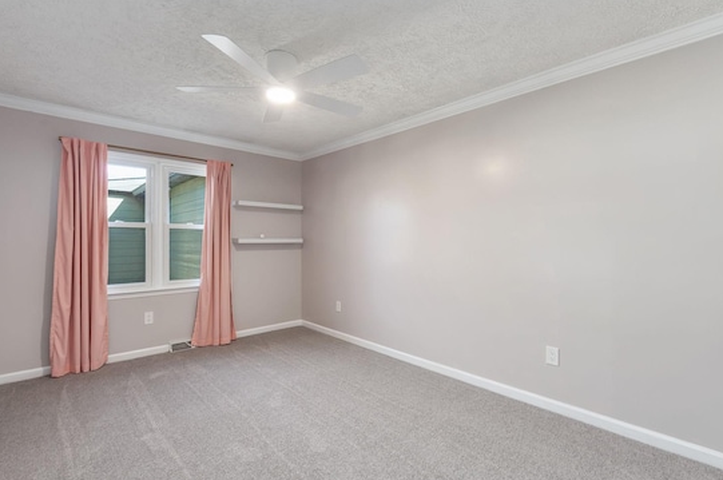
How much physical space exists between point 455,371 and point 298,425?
150 cm

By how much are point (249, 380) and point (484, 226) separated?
7.78 feet

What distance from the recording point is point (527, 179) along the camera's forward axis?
281 centimetres

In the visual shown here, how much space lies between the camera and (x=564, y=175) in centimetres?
261

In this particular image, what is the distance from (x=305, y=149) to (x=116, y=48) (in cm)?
261

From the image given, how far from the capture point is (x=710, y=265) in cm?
204

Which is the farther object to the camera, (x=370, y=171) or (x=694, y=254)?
(x=370, y=171)

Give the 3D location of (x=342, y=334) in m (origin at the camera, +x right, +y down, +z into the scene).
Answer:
(-0.23, 1.14, 4.46)

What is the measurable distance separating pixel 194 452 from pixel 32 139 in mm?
3026

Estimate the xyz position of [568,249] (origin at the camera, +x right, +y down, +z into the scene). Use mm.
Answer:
(1424, 66, 2581)

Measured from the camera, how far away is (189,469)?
1.93 metres

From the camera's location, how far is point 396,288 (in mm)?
3836

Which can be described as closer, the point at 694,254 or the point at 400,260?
the point at 694,254

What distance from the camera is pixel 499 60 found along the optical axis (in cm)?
250

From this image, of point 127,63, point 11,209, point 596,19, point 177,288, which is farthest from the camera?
point 177,288

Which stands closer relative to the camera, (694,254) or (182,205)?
(694,254)

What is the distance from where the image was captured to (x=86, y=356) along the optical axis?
332 centimetres

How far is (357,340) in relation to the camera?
13.9ft

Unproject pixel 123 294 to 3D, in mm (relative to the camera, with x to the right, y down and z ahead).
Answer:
(-2386, 551, 3690)

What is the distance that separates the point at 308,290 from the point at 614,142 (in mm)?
3732

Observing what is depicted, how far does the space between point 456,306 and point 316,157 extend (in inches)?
107

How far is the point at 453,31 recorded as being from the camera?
2.15 meters

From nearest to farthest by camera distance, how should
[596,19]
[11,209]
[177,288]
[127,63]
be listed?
[596,19] → [127,63] → [11,209] → [177,288]
